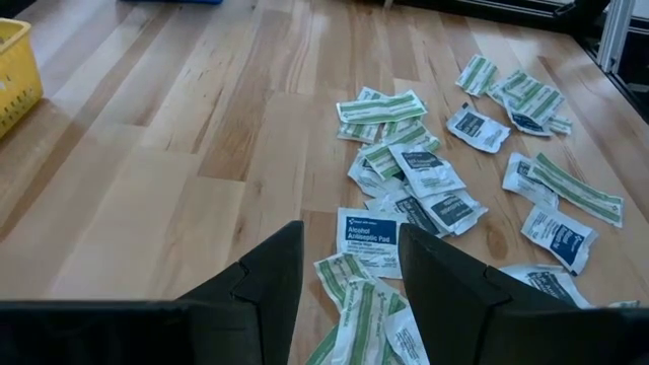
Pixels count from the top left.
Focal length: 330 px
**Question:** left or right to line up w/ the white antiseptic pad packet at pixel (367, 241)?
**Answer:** Right, that's it.

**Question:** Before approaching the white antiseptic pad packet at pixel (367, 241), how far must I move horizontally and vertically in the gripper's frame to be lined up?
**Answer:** You'd move 1.9 cm to the right and 6.3 cm down.

